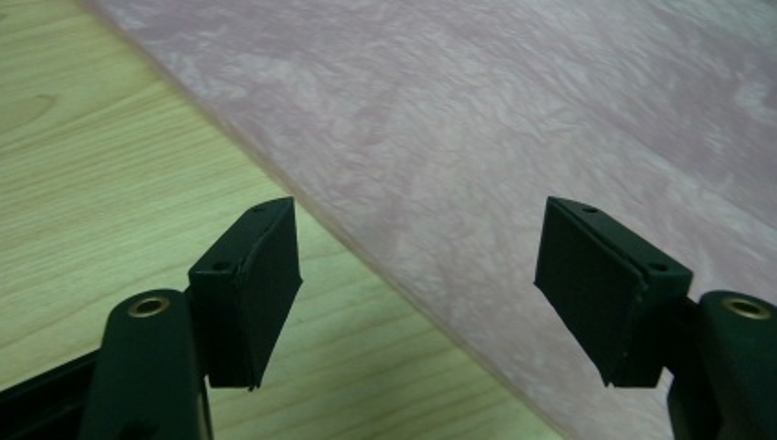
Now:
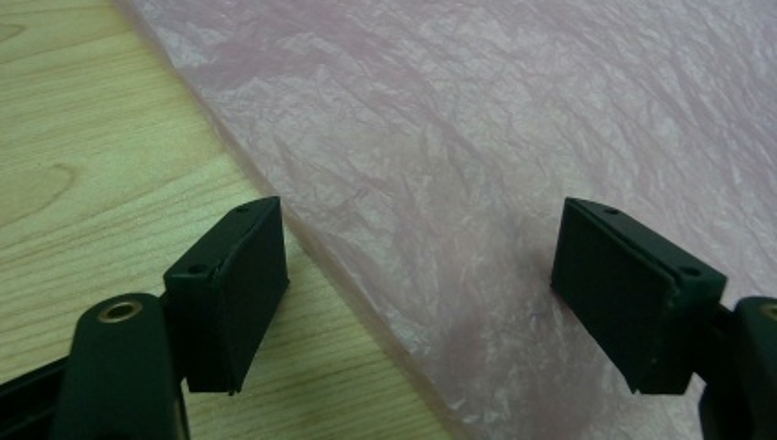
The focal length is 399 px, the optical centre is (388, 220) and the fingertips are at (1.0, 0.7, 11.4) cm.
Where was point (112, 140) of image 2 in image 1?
[79, 78]
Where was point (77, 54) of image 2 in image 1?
[49, 28]
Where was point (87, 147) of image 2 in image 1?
[60, 83]
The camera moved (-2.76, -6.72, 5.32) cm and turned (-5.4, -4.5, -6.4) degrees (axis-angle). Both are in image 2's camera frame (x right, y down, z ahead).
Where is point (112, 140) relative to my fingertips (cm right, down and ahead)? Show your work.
In image 1: (79, 78)
Lens distortion: small
Corrected for the turn = (79, 78) rotated by (5.4, 4.5, 6.4) degrees = (134, 11)
Shift in y = 11 − 140 = -129 px
Pixels from centre = 11 − 220 = -209 px
Depth = (focal length × move down − pixels from centre × move ahead) ÷ shift = (399 × (-6.72) − (-209) × 5.32) ÷ (-129) = (-2681.28 − (-1111.88)) ÷ (-129) = -1569.4 ÷ (-129) = 12.2 cm
Right of the camera = (x − centre x) × depth ÷ focal length = (112 − 388) × 12.2 ÷ 399 = -8.4 cm
Down from the camera = (y − centre y) × depth ÷ focal length = (140 − 220) × 12.2 ÷ 399 = -2.4 cm
Offset = (right, down, depth) − fingertips = (-8.4, -2.4, 12.2) − (1.0, 0.7, 11.4) = (-9.4, -3.1, 0.8) cm
Between the fingers? no
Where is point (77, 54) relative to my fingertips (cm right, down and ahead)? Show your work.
In image 1: (49, 28)
Lens distortion: small
Corrected for the turn = (49, 28) rotated by (5.4, 4.5, 6.4) degrees = (108, -43)
Shift in y = -43 − 54 = -97 px
Pixels from centre = -43 − 220 = -263 px
Depth = (focal length × move down − pixels from centre × move ahead) ÷ shift = (399 × (-6.72) − (-263) × 5.32) ÷ (-97) = (-2681.28 − (-1399.16)) ÷ (-97) = -1282.12 ÷ (-97) = 13.2 cm
Right of the camera ≈ -10.4 cm
Down from the camera ≈ -5.6 cm
Offset = (right, down, depth) − fingertips = (-10.4, -5.6, 13.2) − (1.0, 0.7, 11.4) = (-11.4, -6.3, 1.8) cm
Between the fingers? no
